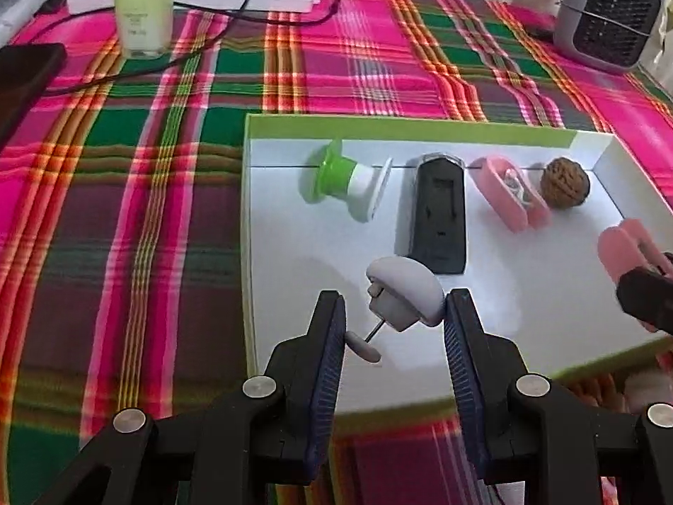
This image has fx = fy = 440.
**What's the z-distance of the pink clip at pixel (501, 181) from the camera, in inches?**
9.3 in

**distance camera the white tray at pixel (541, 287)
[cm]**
21.1 cm

